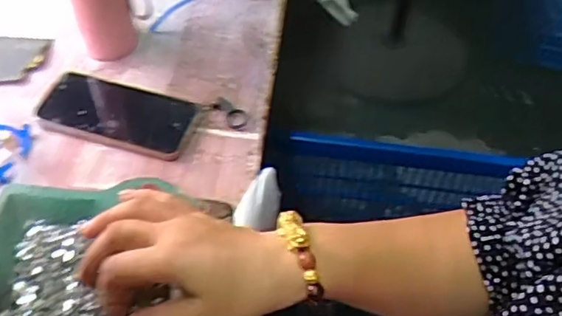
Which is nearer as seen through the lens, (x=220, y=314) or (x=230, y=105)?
(x=220, y=314)

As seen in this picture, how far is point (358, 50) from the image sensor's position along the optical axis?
1.662 meters

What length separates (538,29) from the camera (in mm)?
1753

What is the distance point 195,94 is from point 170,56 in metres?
0.069

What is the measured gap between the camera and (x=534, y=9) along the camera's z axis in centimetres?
177.8

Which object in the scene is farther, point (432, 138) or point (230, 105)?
point (432, 138)

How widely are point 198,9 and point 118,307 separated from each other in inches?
17.07

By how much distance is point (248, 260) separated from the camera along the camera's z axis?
368 mm

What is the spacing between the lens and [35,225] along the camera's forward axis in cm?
44.3

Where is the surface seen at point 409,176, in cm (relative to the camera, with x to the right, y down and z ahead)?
(24.7, 3.5, 109.5)

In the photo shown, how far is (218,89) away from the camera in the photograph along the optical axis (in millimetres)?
633

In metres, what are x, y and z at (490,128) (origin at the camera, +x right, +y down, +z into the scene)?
(0.647, -0.092, 1.762)

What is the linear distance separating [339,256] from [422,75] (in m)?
1.442

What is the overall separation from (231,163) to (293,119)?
108.2 centimetres

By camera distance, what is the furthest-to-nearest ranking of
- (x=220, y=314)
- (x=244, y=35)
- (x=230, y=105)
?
(x=244, y=35) > (x=230, y=105) > (x=220, y=314)

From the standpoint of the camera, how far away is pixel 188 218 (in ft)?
1.300

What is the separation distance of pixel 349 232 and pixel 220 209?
0.345ft

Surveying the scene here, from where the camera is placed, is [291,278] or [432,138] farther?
[432,138]

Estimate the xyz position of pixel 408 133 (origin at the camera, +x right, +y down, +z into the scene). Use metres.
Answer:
(0.380, -0.074, 1.706)

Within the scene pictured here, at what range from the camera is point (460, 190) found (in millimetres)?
1108

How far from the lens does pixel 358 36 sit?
1.653 m

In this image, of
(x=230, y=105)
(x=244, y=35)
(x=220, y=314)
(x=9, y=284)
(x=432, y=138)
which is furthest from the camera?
(x=432, y=138)

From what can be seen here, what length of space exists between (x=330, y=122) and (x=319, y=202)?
57.4 cm
